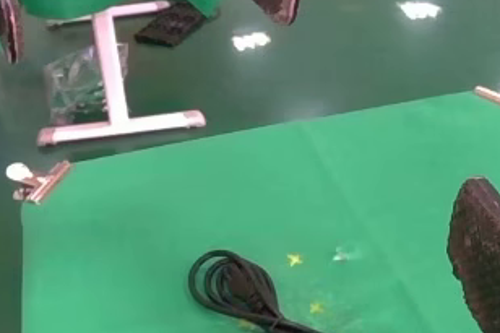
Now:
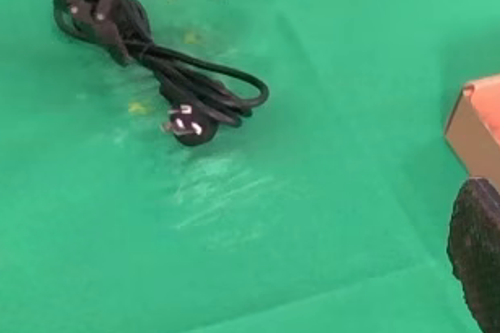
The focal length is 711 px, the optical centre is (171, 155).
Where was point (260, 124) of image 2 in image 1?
out of view
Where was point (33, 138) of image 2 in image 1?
out of view
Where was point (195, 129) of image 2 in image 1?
out of view
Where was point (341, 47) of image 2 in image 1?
[463, 316]
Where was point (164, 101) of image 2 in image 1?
out of view
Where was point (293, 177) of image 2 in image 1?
out of view
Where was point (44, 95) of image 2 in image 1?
out of view
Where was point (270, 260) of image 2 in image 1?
out of view
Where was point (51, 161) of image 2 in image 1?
out of view
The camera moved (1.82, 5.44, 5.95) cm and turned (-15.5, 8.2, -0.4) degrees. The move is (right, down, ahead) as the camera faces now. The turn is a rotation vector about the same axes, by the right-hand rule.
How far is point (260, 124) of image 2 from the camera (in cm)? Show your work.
Same point in image 1: out of view, so can't triangulate
Depth by eye: about 49.9 cm
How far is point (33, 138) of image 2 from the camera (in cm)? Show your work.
Same point in image 1: out of view, so can't triangulate
Depth by eye: about 48.2 cm
